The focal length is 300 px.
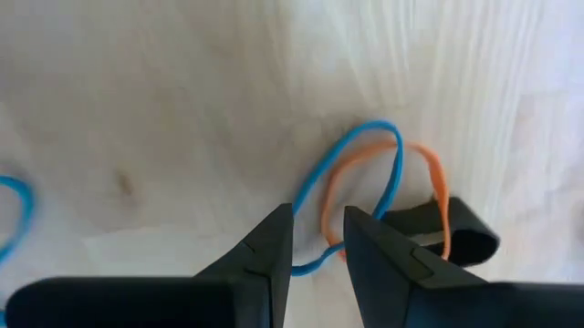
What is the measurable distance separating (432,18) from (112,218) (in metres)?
0.143

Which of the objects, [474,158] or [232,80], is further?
[474,158]

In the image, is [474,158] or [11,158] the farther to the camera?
[474,158]

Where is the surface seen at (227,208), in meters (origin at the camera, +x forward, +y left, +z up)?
(0.124, 0.028, -0.018)

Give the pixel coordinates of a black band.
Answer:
(467,222)

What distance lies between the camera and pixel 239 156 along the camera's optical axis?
115 millimetres

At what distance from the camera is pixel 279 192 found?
12.4cm

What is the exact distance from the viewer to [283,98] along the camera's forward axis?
108 millimetres

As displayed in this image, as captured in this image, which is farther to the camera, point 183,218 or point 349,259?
point 183,218

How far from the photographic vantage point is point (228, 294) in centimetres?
3.5

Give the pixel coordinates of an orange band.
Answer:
[438, 177]

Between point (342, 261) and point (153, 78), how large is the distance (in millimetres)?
112

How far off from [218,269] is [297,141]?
6.5 cm

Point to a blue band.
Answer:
(351, 196)

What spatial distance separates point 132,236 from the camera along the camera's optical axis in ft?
0.405

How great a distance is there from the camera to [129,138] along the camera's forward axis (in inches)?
4.22

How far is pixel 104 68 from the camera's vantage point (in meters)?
0.097

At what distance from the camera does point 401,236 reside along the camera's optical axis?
79 mm

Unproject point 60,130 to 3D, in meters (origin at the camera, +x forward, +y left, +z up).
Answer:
(0.103, 0.082, 0.012)

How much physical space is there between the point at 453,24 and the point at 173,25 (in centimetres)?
9.6
